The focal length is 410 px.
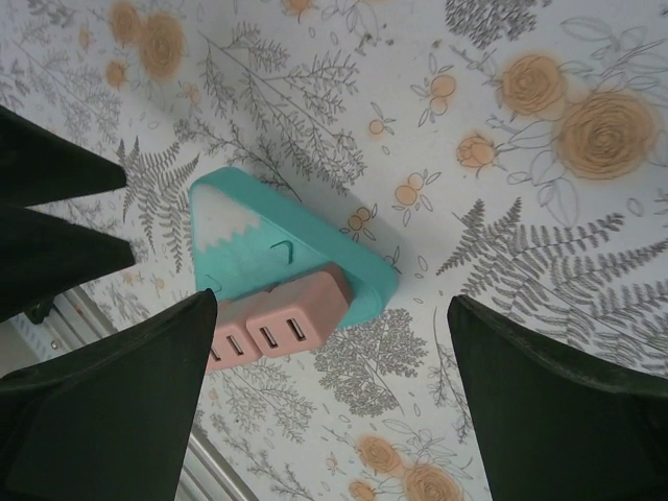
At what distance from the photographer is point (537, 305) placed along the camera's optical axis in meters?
0.22

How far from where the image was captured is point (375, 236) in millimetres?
253

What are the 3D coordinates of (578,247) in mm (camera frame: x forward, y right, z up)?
(204, 121, 1)

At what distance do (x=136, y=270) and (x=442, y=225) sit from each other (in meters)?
0.28

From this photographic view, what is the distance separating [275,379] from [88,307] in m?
0.23

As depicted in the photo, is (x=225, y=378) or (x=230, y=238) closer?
(x=230, y=238)

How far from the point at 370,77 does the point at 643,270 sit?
0.17m

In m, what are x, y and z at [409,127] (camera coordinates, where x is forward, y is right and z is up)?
(0.230, 0.041, 0.068)

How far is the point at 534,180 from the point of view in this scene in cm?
20.6

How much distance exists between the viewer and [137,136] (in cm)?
33.0

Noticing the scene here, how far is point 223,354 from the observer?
8.72 inches

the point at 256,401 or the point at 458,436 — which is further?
the point at 256,401

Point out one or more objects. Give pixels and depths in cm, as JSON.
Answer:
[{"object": "socket", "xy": [282, 244], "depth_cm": 23.3}]

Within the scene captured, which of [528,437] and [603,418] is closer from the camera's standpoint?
[603,418]

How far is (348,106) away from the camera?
9.59 inches

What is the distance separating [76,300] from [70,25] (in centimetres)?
25.8

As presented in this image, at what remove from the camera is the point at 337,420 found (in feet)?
0.97

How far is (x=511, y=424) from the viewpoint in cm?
9.4
